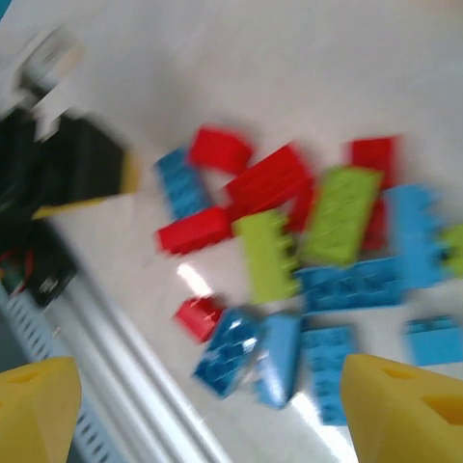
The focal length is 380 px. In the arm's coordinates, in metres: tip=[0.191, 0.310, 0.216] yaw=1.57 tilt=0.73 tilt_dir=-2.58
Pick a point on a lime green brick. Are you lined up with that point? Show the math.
Lime green brick: pixel (270, 262)
Where the gripper would land if it went straight down: (329, 316)
Gap right in the picture ≈ -0.035 m
Gap up in the picture ≈ 0.039 m
Picture right, in the arm's axes = (cos(yaw), sin(yaw)) = (cos(1.57), sin(1.57)) = (0.001, 1.000)
Picture up, in the arm's axes = (-sin(yaw), cos(yaw)) = (-1.000, 0.001)
Move = gap right × picture right + gap up × picture up = -0.035 × (0.001, 1.000) + 0.039 × (-1.000, 0.001) = (-0.039, -0.035) m
Goal = tip + move = (0.191, 0.310) + (-0.039, -0.035) = (0.152, 0.275) m
Length of the move = √((-0.039)² + (-0.035)²) = 0.052 m
Lined up (within 0.02 m)? 0.052 ≥ 0.02, so no
